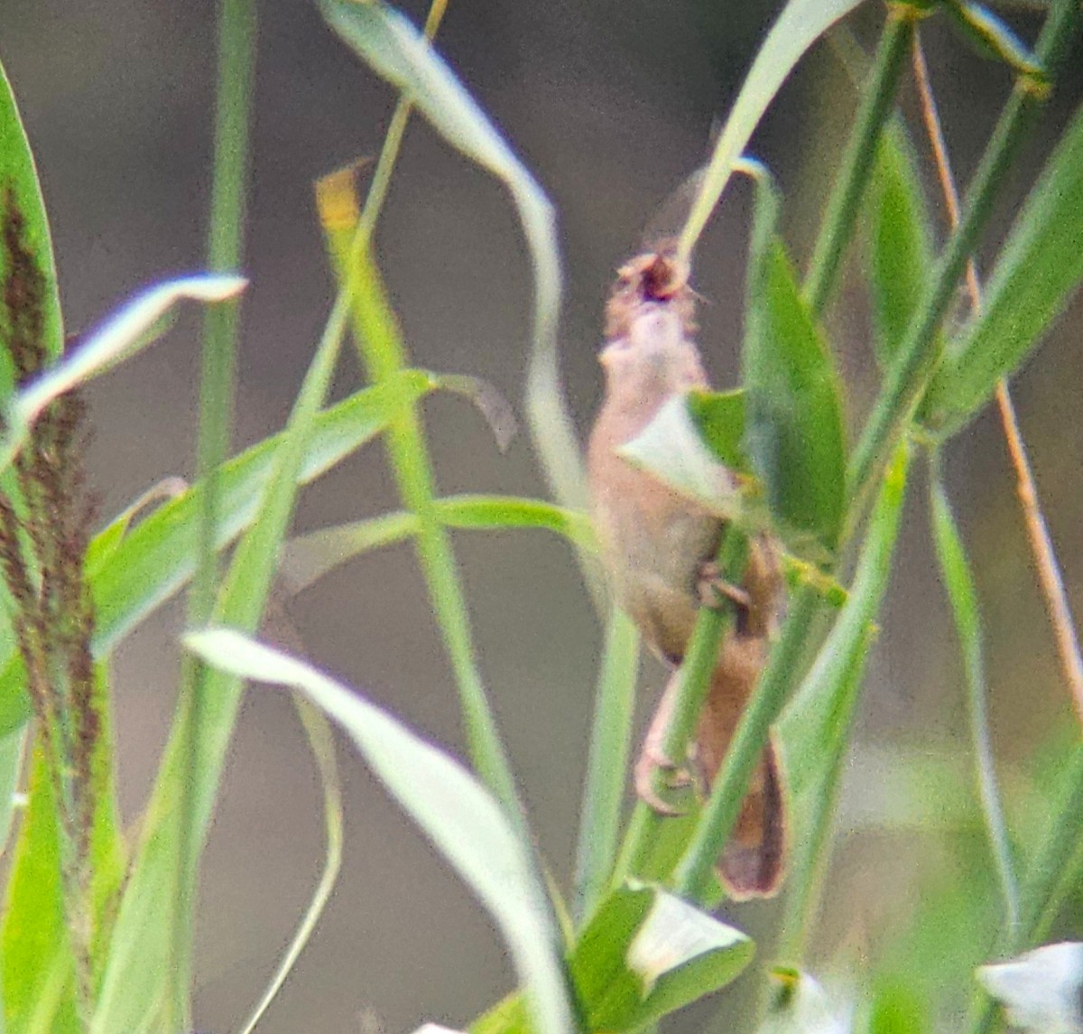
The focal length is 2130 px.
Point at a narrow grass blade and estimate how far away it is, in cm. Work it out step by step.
Location: (413, 482)
Opposite edges: (332, 179), (527, 834)
Size in pixels = √((527 - 332)² + (834 - 179)²) = 683 px
Physical size ≈ 13.5 cm
Depth = focal length × physical size / size in pixels = 2130 × 13.5 / 683 = 42.1 cm
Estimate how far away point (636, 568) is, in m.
0.587
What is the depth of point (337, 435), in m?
0.445
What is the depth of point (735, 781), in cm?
38.1
